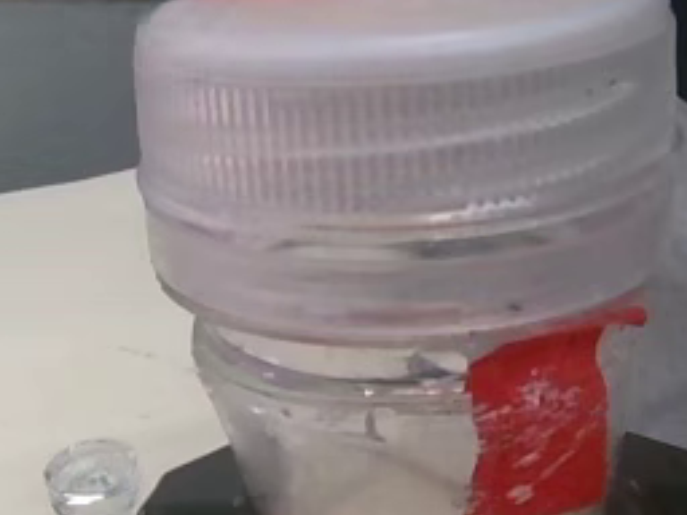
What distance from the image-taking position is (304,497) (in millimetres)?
70

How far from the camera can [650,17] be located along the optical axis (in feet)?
0.206

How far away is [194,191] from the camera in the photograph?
2.49 inches

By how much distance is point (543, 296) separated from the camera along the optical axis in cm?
6.2

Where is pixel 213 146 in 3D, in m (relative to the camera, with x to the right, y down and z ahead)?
(-0.008, -0.006, 0.062)

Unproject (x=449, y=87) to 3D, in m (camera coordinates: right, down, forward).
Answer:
(0.006, -0.009, 0.058)

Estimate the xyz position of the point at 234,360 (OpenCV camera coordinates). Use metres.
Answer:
(-0.007, 0.007, 0.066)

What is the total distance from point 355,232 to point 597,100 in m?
0.015

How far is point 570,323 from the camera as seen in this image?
6.3 centimetres

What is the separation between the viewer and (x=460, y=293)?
6.1 centimetres

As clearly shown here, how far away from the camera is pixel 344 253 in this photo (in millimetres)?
61

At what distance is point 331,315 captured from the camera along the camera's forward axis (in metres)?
0.062

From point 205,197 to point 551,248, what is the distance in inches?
0.80

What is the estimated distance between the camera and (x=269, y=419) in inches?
2.65
